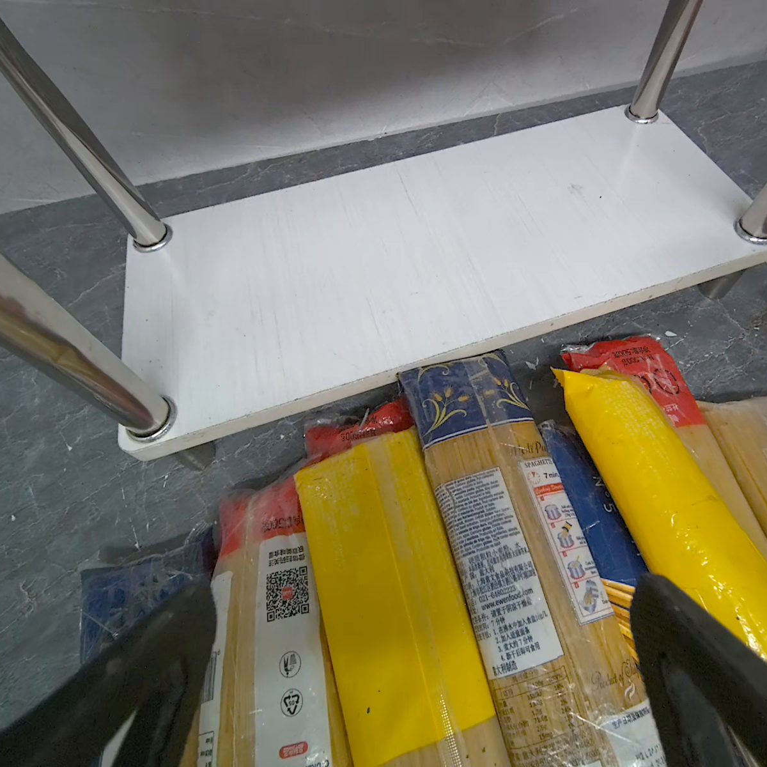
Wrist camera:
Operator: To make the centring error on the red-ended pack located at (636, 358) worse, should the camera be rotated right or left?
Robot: Left
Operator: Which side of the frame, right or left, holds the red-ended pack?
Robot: Right
